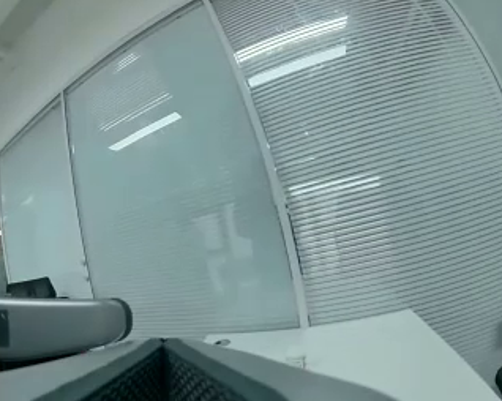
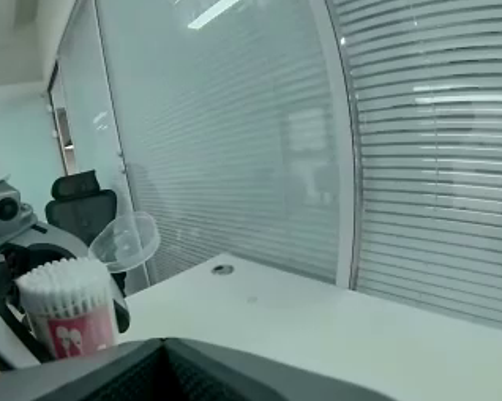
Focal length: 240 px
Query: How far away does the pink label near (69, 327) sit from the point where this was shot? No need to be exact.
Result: The pink label near (69, 327) lies at roughly 86 mm from the camera.
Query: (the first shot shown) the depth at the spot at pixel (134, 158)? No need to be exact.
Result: The camera is separated from the spot at pixel (134, 158) by 1049 mm.
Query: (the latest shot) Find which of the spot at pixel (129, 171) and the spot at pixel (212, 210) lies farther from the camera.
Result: Looking at the spot at pixel (129, 171) and the spot at pixel (212, 210), the one further back is the spot at pixel (129, 171).
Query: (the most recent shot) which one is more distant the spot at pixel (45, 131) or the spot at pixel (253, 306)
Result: Of the spot at pixel (45, 131) and the spot at pixel (253, 306), the one farther from the camera is the spot at pixel (45, 131).
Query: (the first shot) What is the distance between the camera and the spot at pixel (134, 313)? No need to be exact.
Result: Relative to the camera, the spot at pixel (134, 313) sits at a depth of 998 mm.
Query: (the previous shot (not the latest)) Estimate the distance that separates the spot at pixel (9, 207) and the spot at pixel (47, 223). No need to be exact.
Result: The spot at pixel (9, 207) and the spot at pixel (47, 223) are 599 mm apart.
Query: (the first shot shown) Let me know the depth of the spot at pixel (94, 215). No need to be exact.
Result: In camera coordinates, the spot at pixel (94, 215) has a depth of 1071 mm.
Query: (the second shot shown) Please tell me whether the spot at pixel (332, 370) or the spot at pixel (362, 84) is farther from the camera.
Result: Of the two, the spot at pixel (332, 370) and the spot at pixel (362, 84), the farther is the spot at pixel (362, 84).
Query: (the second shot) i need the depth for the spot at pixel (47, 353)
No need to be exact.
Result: The spot at pixel (47, 353) appears at a camera distance of 83 mm.
